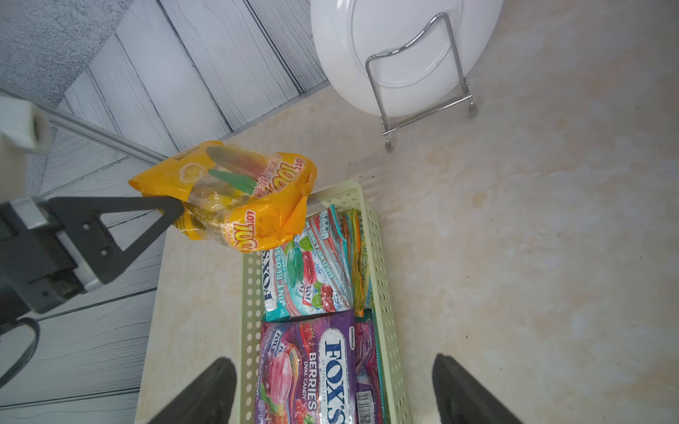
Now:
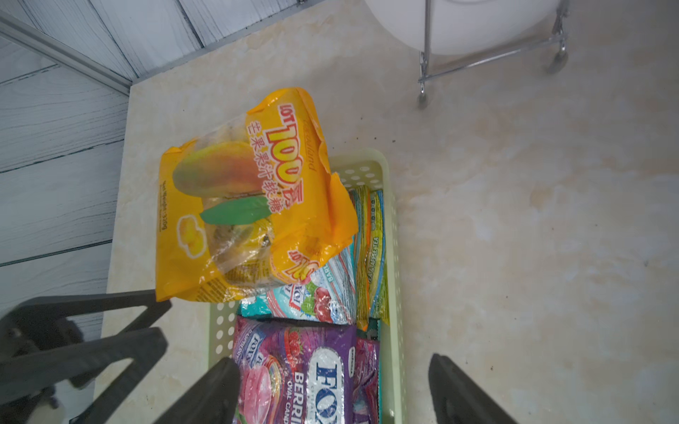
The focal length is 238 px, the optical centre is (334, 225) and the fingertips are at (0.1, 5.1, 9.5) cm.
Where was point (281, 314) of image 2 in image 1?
[297, 313]
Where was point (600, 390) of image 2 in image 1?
[549, 337]
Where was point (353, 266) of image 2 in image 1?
[348, 266]
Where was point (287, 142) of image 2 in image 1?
[290, 172]
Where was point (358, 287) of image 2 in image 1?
[354, 283]
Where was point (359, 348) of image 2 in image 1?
[358, 330]
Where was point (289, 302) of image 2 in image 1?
[302, 300]
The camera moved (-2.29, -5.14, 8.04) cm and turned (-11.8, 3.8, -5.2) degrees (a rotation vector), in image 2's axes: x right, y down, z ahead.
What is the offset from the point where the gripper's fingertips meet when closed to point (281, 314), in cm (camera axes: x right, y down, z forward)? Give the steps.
Match in image 1: (297, 313)
Lens distortion: small
With the camera's turn undone = (297, 313) rotated by (11.8, -3.8, 5.2) degrees = (278, 257)
Parallax in y = 257 - 314 = -57 px
Pixels from centre = 257 - 225 = 32 px
Depth = (focal length * move down - pixels from centre * move ahead) / parallax = (238 * (-5.14) - 32 * 8.04) / (-57) = (-1223.32 - 257.28) / (-57) = -1480.6 / (-57) = 26.0 cm
Right of the camera: about -5.8 cm
Down from the camera: about 9.0 cm
From the fingertips = (right, down, depth) - fingertips = (-5.8, 9.0, 26.0) - (0.1, 5.1, 9.5) = (-5.9, 3.9, 16.5) cm
Between the fingers? no
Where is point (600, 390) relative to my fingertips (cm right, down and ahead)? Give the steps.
Match in image 1: (549, 337)
Lens distortion: small
With the camera's turn undone = (549, 337) rotated by (11.8, -3.8, 5.2) degrees = (500, 293)
Parallax in x = 500 - 600 = -100 px
Pixels from centre = 500 - 334 = 166 px
Depth = (focal length * move right - pixels from centre * move ahead) / parallax = (238 * (-2.29) - 166 * 8.04) / (-100) = (-545.02 - 1334.64) / (-100) = -1879.66 / (-100) = 18.8 cm
Right of the camera: about 21.2 cm
Down from the camera: about 12.1 cm
From the fingertips = (right, down, depth) - fingertips = (21.2, 12.1, 18.8) - (0.1, 5.1, 9.5) = (21.1, 7.0, 9.3) cm
Between the fingers? no
